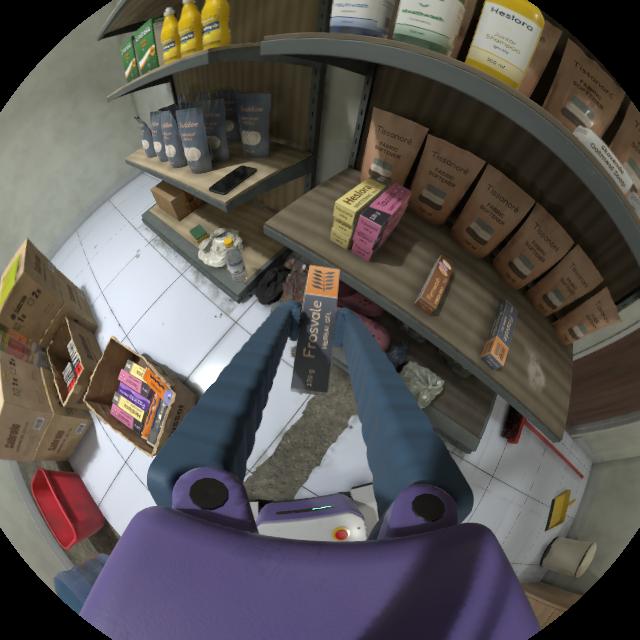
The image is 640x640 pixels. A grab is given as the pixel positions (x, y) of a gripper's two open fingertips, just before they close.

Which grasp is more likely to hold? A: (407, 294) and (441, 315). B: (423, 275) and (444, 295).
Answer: B

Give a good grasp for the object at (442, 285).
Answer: [[422, 276], [445, 292]]

